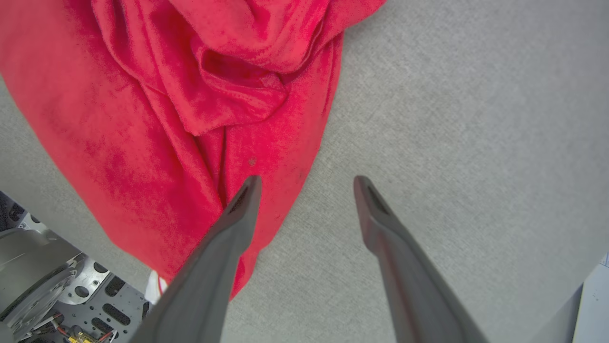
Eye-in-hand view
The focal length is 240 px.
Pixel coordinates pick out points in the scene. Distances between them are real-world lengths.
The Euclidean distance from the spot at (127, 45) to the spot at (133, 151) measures 0.06 m.
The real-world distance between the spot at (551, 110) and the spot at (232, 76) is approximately 0.26 m.
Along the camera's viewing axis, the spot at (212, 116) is 0.14 m out.
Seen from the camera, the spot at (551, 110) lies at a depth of 0.19 m.
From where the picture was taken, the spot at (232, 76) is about 0.14 m away.
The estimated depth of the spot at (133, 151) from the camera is 0.13 m.
